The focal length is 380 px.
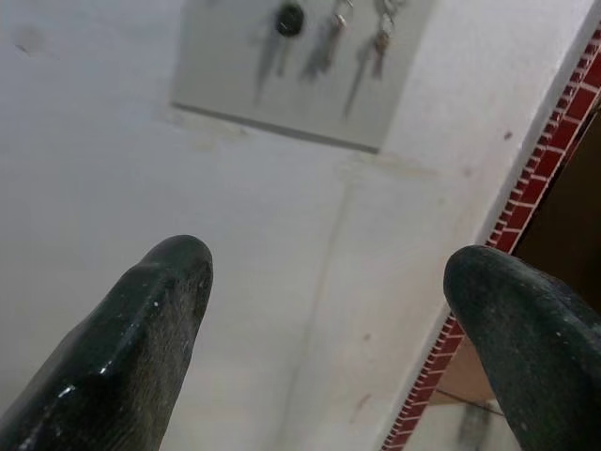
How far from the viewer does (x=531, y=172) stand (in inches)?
25.18

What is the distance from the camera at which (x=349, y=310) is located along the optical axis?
718mm

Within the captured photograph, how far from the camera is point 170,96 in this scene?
0.448m

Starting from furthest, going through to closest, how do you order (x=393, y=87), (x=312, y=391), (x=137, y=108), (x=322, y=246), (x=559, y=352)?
(x=312, y=391)
(x=322, y=246)
(x=393, y=87)
(x=137, y=108)
(x=559, y=352)

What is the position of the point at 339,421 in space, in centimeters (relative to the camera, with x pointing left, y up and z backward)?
(-7.8, -45.3, -89.2)

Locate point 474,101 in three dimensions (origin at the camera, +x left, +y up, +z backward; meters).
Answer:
(-0.257, 0.193, -0.579)

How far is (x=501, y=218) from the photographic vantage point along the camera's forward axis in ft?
2.243

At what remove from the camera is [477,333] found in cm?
8.9

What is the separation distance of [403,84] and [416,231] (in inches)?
10.28

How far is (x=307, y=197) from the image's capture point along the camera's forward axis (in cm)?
56.8

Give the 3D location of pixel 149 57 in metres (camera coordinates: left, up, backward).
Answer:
(0.175, 0.190, -0.423)

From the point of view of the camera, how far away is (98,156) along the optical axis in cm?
46.0

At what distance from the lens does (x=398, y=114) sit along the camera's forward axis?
545 mm

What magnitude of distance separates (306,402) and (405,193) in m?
0.502

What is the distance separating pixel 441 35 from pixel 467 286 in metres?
0.514

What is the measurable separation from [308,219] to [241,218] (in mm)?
103

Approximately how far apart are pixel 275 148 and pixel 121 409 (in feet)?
1.559

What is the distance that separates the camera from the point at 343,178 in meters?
0.570

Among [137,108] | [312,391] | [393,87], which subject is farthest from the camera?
[312,391]

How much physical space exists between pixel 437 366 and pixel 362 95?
613 mm

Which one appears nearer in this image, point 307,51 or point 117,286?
point 117,286

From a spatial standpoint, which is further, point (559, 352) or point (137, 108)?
point (137, 108)

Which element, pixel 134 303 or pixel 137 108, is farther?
pixel 137 108
